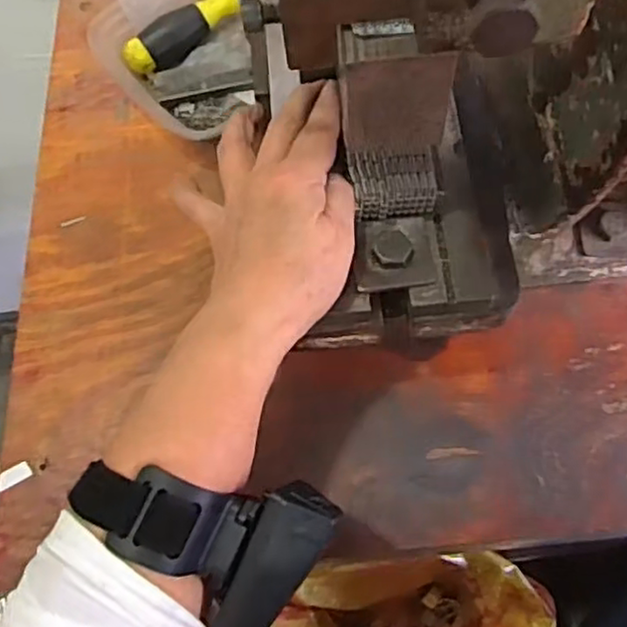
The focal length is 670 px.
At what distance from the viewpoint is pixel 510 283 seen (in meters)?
0.34

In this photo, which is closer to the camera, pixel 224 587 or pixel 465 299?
pixel 224 587

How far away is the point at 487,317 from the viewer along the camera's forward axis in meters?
0.34

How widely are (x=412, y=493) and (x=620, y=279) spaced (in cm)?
19.8

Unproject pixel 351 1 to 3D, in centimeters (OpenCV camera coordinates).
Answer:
(1.4, -11.3, 24.0)

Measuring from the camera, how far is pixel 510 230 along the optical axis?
0.36 metres

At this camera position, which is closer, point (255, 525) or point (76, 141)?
point (255, 525)

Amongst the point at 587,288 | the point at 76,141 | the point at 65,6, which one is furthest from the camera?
the point at 65,6

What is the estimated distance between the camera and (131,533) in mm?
271

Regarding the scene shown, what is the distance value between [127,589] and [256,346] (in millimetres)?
108

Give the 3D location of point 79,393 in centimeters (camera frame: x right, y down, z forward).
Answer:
(-14.0, 4.8, 41.6)

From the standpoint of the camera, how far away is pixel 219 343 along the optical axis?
0.950 feet

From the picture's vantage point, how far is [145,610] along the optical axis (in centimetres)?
27.1

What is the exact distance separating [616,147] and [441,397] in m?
0.18

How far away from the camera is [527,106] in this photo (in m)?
0.38

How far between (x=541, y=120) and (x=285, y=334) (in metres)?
0.19

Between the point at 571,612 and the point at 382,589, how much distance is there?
366 mm

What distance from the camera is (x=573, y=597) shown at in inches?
39.73

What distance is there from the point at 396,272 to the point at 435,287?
0.068 ft

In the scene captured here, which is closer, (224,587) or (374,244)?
(224,587)

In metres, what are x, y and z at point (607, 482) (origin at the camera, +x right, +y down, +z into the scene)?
(0.171, 0.098, 0.378)

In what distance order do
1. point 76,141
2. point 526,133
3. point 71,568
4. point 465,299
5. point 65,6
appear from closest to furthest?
point 71,568 < point 465,299 < point 526,133 < point 76,141 < point 65,6

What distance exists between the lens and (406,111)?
10.80 inches
